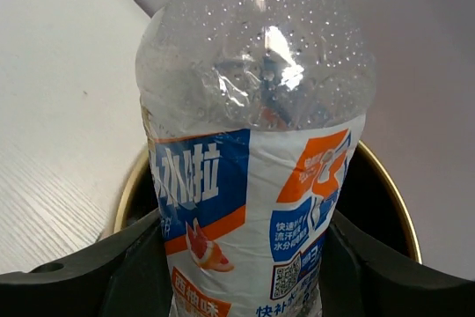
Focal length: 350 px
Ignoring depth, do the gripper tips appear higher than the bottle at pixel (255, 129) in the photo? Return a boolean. false
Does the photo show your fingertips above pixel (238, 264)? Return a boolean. true
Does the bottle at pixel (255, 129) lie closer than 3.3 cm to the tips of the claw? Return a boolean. false
